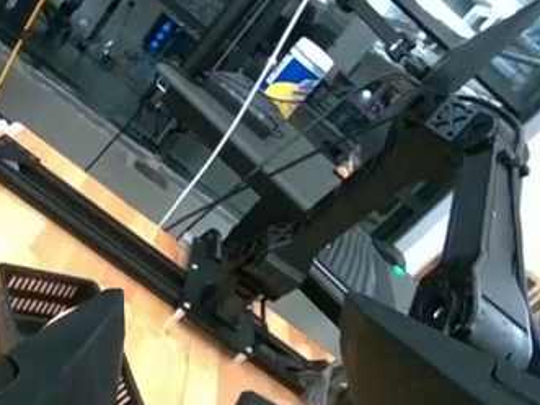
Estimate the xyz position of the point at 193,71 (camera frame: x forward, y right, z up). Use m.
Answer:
(1.158, -0.172, 0.288)

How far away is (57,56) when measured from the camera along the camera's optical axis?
3394 millimetres

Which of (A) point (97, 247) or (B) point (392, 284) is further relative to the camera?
(B) point (392, 284)

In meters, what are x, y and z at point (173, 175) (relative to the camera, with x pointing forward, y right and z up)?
(3.570, -0.667, 0.184)

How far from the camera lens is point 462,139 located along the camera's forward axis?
1.762 ft

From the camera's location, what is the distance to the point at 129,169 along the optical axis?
10.363 ft

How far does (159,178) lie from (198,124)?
2.337 metres

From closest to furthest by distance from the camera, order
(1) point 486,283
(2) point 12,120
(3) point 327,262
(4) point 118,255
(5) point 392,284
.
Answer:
(1) point 486,283 < (4) point 118,255 < (3) point 327,262 < (5) point 392,284 < (2) point 12,120

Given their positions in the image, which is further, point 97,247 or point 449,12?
point 449,12

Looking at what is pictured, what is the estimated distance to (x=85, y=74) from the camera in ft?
11.306

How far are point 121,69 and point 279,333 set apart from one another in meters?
3.205

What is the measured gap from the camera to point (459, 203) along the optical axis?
488 mm

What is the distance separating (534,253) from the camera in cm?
339.1

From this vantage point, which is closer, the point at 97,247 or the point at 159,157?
the point at 97,247

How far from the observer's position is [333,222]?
65.7cm

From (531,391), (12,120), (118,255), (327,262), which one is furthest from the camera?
(12,120)

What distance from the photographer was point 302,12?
1.172 meters

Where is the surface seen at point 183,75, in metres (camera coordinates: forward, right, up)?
(1.147, -0.192, 0.276)

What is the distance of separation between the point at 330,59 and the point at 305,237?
34.00 inches

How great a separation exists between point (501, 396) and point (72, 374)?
55mm

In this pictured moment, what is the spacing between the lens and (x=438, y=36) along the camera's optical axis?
3693mm

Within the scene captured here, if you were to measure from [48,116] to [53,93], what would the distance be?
1.210 ft

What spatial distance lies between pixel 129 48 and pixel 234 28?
2.744 metres
